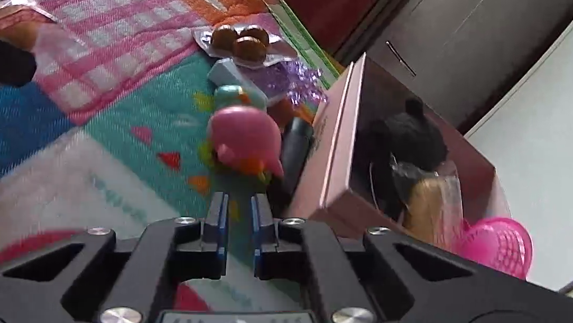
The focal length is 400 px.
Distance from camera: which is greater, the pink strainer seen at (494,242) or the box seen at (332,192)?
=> pink strainer
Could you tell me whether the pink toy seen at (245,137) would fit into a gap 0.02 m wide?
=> No.
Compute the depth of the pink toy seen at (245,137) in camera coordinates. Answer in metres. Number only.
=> 0.238
